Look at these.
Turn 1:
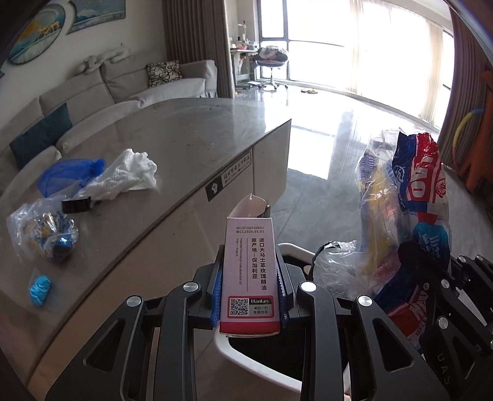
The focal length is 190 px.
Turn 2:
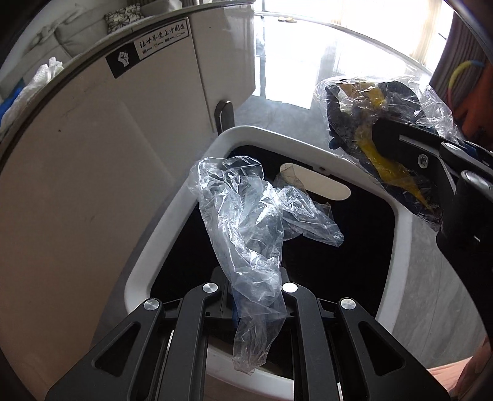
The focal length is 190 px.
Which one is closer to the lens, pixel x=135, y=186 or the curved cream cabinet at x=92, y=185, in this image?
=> The closer one is the curved cream cabinet at x=92, y=185.
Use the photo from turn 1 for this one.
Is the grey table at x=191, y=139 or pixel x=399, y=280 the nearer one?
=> It's pixel x=399, y=280.
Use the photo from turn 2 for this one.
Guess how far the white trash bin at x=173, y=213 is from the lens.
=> About 14.9 centimeters from the camera.
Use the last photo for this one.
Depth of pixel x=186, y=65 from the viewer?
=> The depth is 20.1 centimeters.
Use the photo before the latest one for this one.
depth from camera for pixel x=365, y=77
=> Maybe 225.3 centimeters.
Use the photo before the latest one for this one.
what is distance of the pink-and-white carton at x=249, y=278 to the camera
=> Depth: 8.7 centimeters.
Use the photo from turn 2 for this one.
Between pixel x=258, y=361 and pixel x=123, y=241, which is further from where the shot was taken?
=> Pixel x=123, y=241 is the more distant one.
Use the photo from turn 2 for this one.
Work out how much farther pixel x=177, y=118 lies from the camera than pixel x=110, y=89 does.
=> Pixel x=177, y=118 sits 12.0 centimeters further back.
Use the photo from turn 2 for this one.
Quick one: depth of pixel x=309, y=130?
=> Approximately 57.8 centimeters.
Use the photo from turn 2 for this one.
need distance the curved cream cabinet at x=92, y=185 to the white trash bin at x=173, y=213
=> 11.4 centimeters
